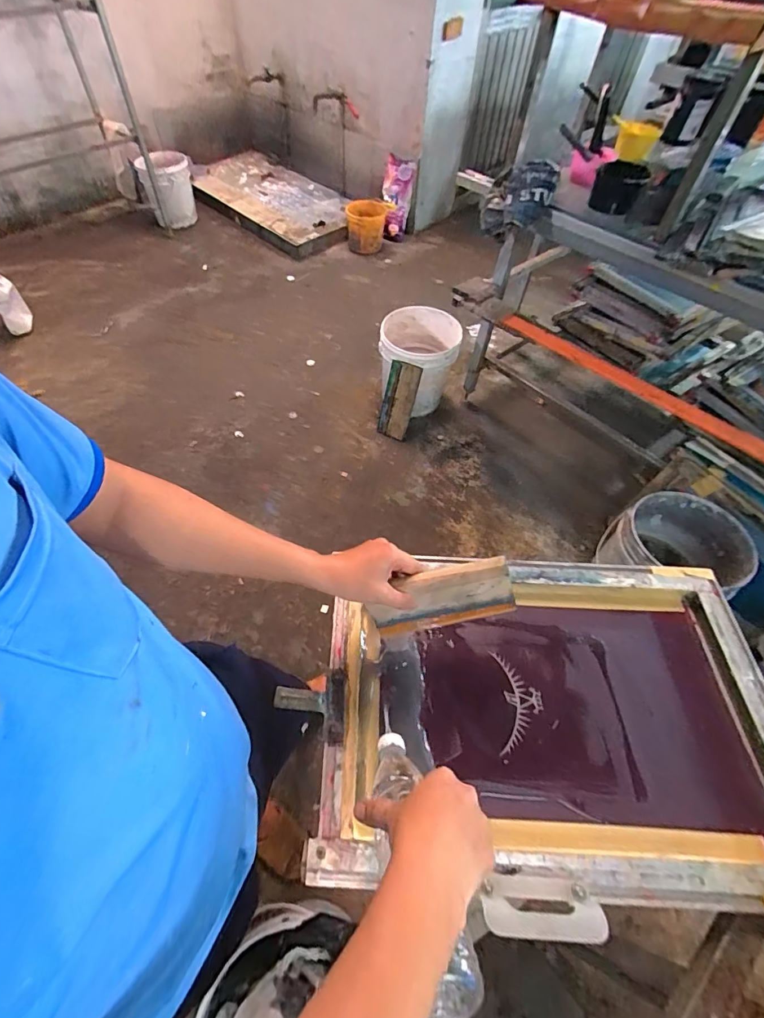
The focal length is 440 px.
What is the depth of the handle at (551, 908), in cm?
44.2
